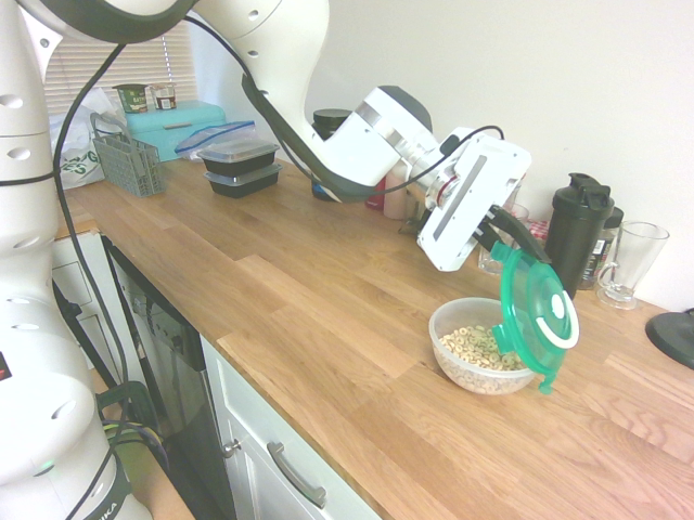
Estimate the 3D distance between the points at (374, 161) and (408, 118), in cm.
7.2
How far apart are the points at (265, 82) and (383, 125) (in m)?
0.181
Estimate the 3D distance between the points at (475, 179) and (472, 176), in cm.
0.9
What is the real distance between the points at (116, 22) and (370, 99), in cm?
36.7
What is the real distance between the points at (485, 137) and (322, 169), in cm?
21.5
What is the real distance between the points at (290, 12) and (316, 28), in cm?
3.5
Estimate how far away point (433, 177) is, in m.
0.597
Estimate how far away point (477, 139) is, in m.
0.555
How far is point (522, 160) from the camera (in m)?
0.533
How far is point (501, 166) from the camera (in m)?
0.538
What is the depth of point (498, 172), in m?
0.542
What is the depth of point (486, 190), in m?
0.558
